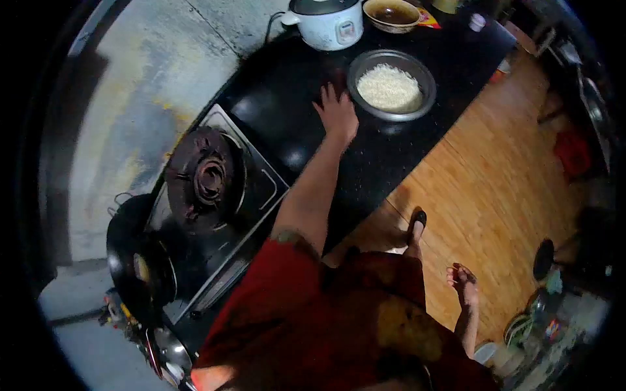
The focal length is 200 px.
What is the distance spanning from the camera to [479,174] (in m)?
1.084

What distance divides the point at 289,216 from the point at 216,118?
0.337 m

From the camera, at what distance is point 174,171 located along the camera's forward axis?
0.431 meters

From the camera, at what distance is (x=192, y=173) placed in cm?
42.8

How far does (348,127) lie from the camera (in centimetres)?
41.7

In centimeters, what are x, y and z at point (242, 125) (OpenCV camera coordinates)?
(-24.0, -19.7, 51.9)

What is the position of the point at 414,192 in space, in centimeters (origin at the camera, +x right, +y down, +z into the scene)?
(54.2, -1.1, 115.0)

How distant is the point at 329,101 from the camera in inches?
17.80

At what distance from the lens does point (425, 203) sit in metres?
1.145

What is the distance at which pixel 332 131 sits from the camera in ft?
1.366

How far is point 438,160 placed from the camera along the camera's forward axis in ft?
3.728

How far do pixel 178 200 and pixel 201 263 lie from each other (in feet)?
0.555

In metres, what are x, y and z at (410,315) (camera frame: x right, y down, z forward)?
(0.121, 0.174, 0.231)

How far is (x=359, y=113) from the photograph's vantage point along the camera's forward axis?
0.458 m
